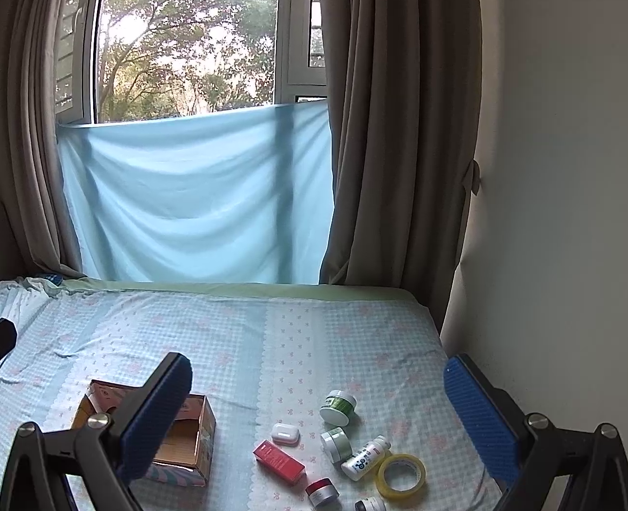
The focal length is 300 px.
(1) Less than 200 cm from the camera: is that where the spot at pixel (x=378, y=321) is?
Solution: yes
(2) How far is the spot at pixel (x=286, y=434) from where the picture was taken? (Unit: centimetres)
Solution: 56.4 cm
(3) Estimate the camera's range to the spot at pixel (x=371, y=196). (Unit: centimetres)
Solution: 90.3 cm
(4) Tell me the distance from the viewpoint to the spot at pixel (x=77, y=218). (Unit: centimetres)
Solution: 114.5 cm
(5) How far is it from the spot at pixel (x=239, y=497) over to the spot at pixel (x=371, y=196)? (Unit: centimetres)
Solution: 86.8 cm
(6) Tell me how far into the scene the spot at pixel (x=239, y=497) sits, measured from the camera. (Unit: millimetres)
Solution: 429 mm
